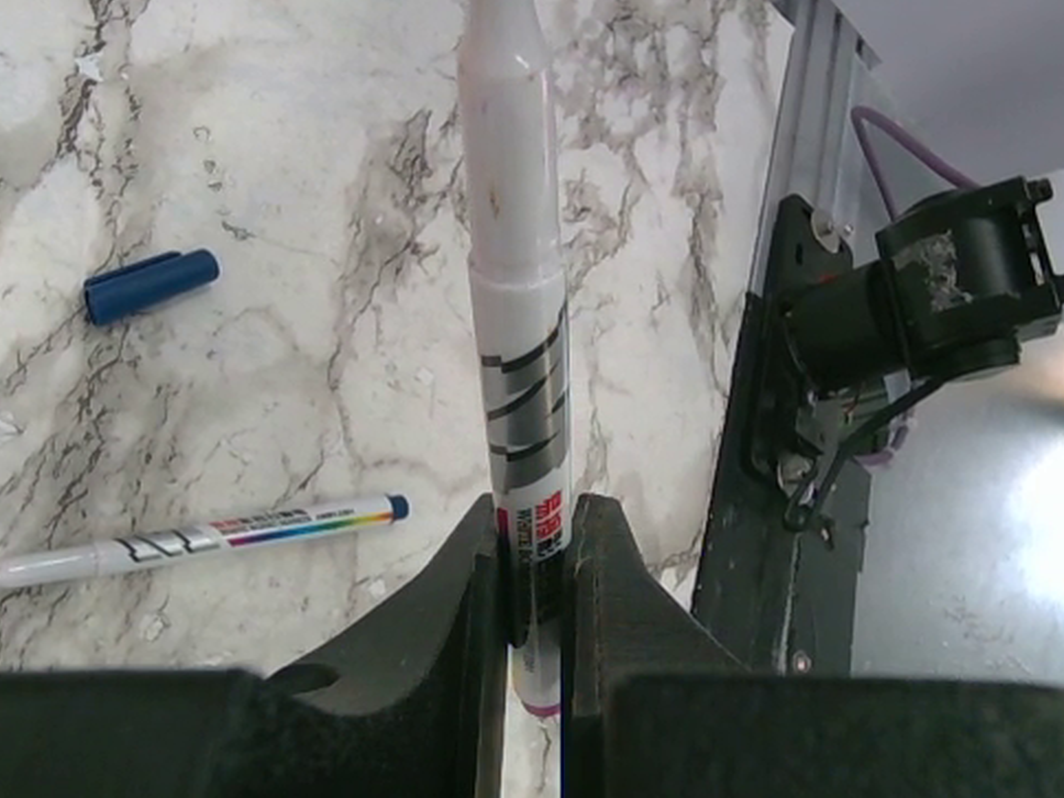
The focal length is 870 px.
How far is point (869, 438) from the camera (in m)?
0.52
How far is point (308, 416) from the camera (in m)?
0.29
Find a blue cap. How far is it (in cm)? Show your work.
Pixel: (141, 286)
Edge pixels: (86, 305), (215, 262)
Span in the image = sqrt((215 - 86)^2 + (305 - 262)^2) = 136 px
Real span ≈ 4.0 cm
Distance from the camera = focal length * real span / span in the image = 870 * 4.0 / 136 = 25.6 cm
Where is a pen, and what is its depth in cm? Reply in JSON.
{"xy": [130, 552], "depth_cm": 23.9}
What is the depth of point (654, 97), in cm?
47.8
